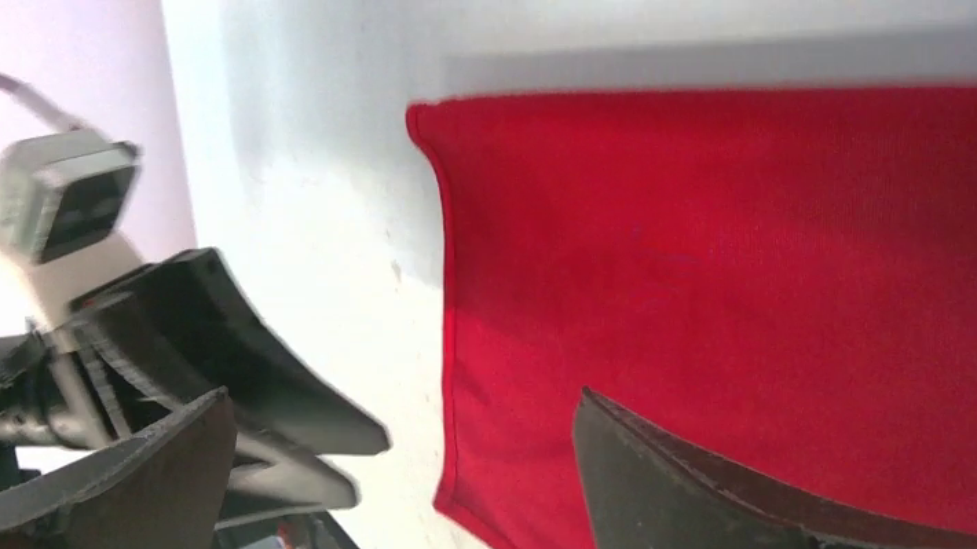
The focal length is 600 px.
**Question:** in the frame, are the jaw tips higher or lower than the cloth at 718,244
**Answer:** lower

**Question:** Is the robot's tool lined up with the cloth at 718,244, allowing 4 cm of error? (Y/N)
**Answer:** N

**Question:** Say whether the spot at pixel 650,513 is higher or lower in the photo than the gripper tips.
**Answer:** lower

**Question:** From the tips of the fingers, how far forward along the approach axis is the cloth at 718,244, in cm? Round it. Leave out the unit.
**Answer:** 6

